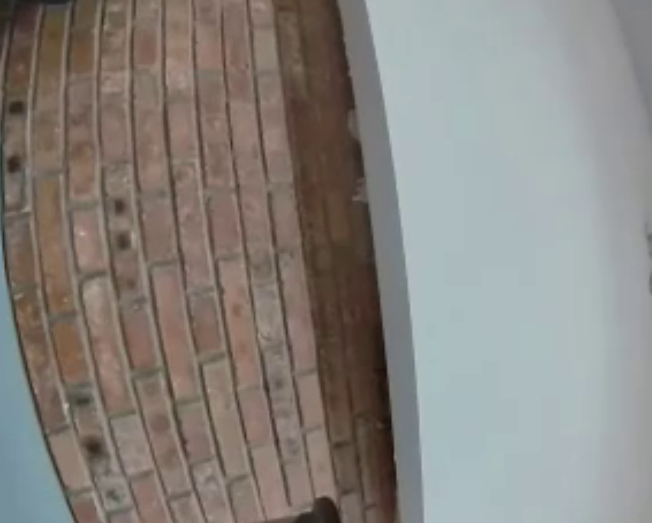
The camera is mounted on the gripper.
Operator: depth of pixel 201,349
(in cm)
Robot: 59.1 cm
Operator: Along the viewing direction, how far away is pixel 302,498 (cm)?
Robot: 62.1 cm
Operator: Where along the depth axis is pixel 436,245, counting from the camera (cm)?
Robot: 65.6 cm
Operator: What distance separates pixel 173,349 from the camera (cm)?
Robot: 57.2 cm
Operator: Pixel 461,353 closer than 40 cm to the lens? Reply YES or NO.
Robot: NO
